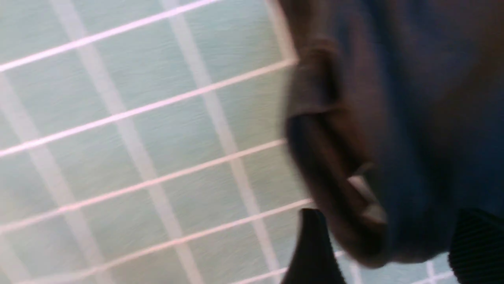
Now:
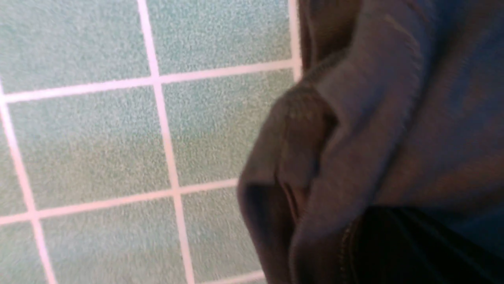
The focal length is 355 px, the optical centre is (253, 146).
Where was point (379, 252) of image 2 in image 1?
on the gripper
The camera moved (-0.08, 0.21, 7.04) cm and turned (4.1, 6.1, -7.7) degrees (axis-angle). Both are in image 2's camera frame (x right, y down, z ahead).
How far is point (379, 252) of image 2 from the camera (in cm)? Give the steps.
Match in image 1: it moves with the camera, so can't triangulate
Depth by eye ~ 9.6 cm
